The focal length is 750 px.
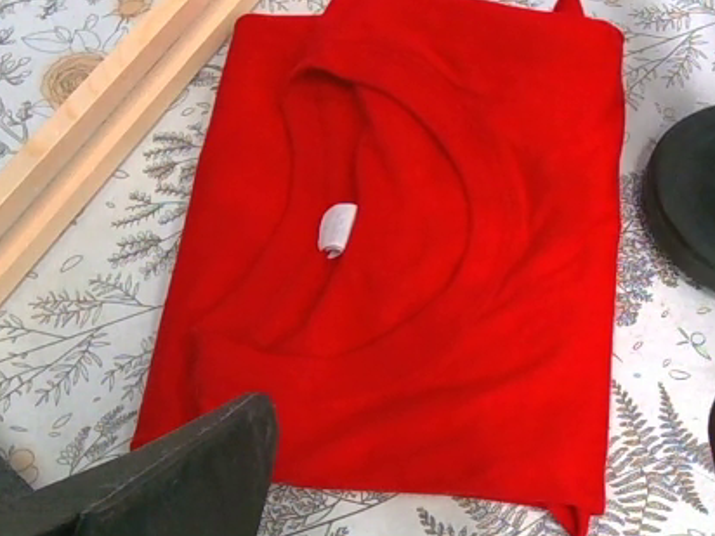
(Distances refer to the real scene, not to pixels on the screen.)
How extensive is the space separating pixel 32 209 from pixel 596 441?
273mm

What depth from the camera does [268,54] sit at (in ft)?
1.279

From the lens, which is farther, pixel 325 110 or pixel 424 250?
pixel 325 110

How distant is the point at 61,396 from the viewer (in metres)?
0.356

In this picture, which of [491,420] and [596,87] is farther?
[596,87]

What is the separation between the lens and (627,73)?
0.394m

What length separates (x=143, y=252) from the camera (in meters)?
0.381

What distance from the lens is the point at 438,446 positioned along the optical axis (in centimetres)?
30.6

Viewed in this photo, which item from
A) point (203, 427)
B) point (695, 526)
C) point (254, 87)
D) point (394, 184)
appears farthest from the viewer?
point (254, 87)

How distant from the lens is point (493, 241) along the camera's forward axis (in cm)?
33.8

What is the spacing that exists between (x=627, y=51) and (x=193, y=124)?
235 millimetres

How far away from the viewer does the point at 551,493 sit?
29.1 cm

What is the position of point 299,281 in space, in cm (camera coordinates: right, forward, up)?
(-2.4, 34.3, -0.7)

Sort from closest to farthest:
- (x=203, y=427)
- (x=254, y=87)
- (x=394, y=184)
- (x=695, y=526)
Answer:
(x=203, y=427) → (x=695, y=526) → (x=394, y=184) → (x=254, y=87)

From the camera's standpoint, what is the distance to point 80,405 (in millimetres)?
353

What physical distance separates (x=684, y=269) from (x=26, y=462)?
12.04 inches

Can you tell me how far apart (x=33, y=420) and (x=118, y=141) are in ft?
0.442

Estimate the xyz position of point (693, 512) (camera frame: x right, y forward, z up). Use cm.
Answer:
(14.5, 29.8, -10.6)

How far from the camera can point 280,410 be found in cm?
31.6

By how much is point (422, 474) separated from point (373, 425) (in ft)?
0.094

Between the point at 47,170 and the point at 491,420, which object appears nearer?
the point at 491,420

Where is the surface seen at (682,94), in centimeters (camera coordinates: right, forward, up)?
(17.6, 38.4, 9.5)

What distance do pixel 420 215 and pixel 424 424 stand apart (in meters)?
0.097
